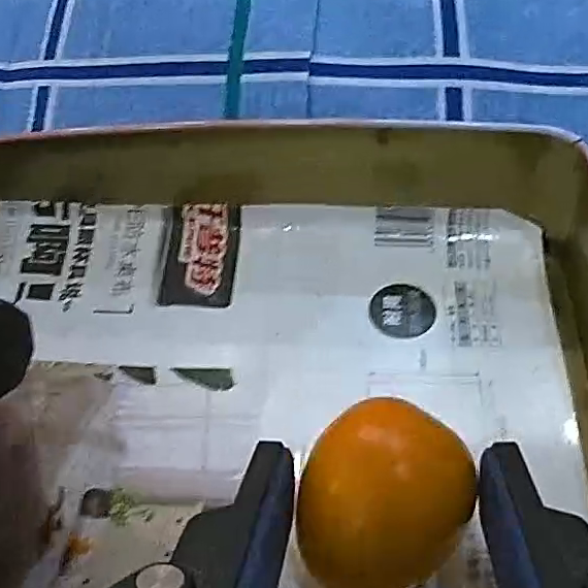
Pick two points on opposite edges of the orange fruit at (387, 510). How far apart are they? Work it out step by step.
Physical span: about 3.2 cm
Endpoints: (302, 468), (458, 546)
Span in the image = sqrt((458 - 302)^2 + (546 - 468)^2) = 174 px
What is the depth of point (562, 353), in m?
0.175
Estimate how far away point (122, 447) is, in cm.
15.3
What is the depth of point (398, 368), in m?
0.172
